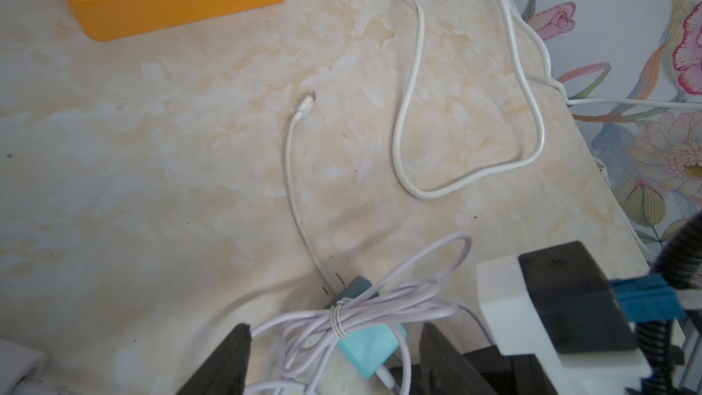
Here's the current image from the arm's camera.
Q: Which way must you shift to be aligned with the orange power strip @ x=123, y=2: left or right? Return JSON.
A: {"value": "left"}
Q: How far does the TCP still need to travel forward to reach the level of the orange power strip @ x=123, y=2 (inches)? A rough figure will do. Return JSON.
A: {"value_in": 5}
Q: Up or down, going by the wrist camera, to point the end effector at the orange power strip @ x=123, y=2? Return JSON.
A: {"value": "up"}
